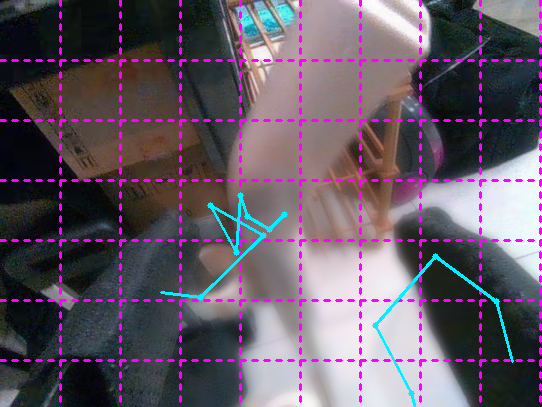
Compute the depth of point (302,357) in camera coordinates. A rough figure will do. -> 7 inches
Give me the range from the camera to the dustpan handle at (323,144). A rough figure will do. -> 2 inches
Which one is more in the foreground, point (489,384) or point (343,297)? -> point (489,384)
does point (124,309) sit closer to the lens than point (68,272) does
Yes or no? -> yes
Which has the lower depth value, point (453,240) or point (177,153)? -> point (453,240)
